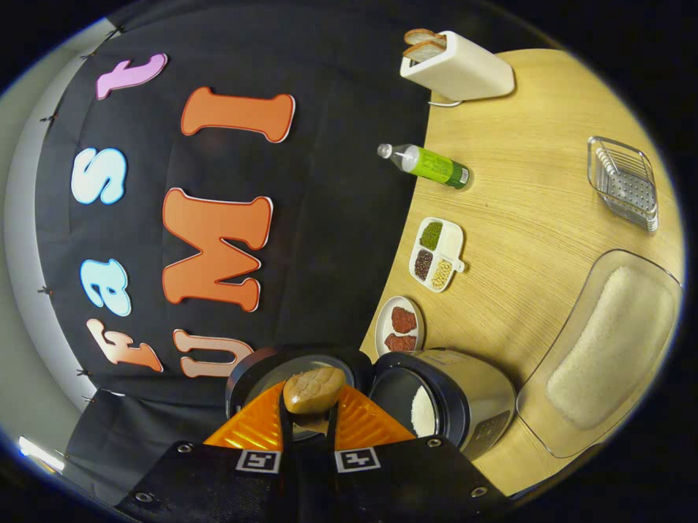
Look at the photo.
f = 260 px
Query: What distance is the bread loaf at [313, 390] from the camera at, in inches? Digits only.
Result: 4.1
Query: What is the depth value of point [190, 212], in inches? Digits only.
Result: 22.3
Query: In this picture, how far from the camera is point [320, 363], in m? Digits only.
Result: 0.355
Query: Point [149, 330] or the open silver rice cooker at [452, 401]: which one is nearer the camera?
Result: open silver rice cooker at [452, 401]
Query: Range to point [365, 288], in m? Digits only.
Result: 0.819
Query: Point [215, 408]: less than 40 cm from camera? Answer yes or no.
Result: no
